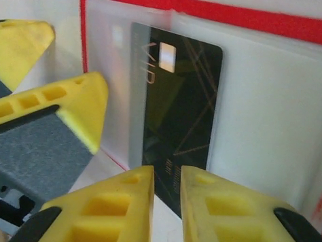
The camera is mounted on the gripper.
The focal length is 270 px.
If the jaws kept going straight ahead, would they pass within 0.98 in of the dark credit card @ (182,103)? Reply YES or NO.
YES
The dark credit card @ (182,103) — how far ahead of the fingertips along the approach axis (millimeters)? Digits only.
35
